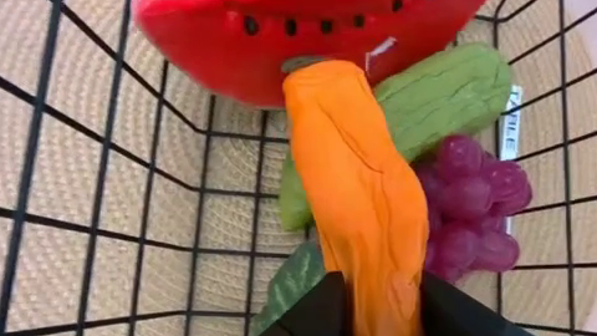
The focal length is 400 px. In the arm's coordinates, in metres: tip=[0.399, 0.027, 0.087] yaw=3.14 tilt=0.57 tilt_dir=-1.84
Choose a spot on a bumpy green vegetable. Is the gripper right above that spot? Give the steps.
Bumpy green vegetable: pixel (442, 98)
Spot straight below the gripper: (376, 289)
Offset right in the image ≈ 0.043 m
Offset up in the image ≈ 0.083 m
Image right, in the arm's axes = (cos(yaw), sin(yaw)) = (cos(3.14), sin(3.14)) = (-1.000, 0.002)
Image up, in the arm's axes = (-sin(yaw), cos(yaw)) = (-0.002, -1.000)
Move = offset right × image right + offset up × image up = 0.043 × (-1.000, 0.002) + 0.083 × (-0.002, -1.000) = (-0.043, -0.083) m
Target = tip + move = (0.399, 0.027) + (-0.043, -0.083) = (0.356, -0.056) m
Length of the move = √((-0.043)² + (-0.083)²) = 0.093 m
Lined up (within 0.02 m)? 0.093 ≥ 0.02, so no
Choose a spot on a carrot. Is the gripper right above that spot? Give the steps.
Carrot: pixel (365, 192)
Spot straight below the gripper: (376, 289)
Offset right in the image ≈ -0.006 m
Offset up in the image ≈ 0.023 m
Image right, in the arm's axes = (cos(yaw), sin(yaw)) = (cos(3.14), sin(3.14)) = (-1.000, 0.002)
Image up, in the arm's axes = (-sin(yaw), cos(yaw)) = (-0.002, -1.000)
Move = offset right × image right + offset up × image up = -0.006 × (-1.000, 0.002) + 0.023 × (-0.002, -1.000) = (0.006, -0.023) m
Target = tip + move = (0.399, 0.027) + (0.006, -0.023) = (0.405, 0.004) m
Length of the move = √(0.006² + (-0.023)²) = 0.024 m
Lined up (within 0.02 m)? 0.024 ≥ 0.02, so no
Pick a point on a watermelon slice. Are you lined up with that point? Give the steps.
Watermelon slice: pixel (229, 34)
Spot straight below the gripper: (376, 289)
Offset right in the image ≈ -0.044 m
Offset up in the image ≈ 0.086 m
Image right, in the arm's axes = (cos(yaw), sin(yaw)) = (cos(3.14), sin(3.14)) = (-1.000, 0.002)
Image up, in the arm's axes = (-sin(yaw), cos(yaw)) = (-0.002, -1.000)
Move = offset right × image right + offset up × image up = -0.044 × (-1.000, 0.002) + 0.086 × (-0.002, -1.000) = (0.044, -0.086) m
Target = tip + move = (0.399, 0.027) + (0.044, -0.086) = (0.443, -0.059) m
Length of the move = √(0.044² + (-0.086)²) = 0.097 m
Lined up (within 0.02 m)? 0.097 ≥ 0.02, so no
